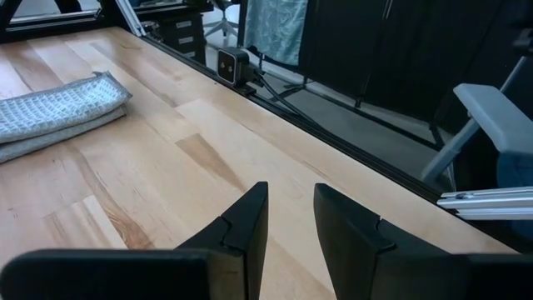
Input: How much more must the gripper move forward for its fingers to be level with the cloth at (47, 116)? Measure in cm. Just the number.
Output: 23.2
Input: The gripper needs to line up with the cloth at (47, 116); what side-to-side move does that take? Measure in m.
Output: left by 0.289
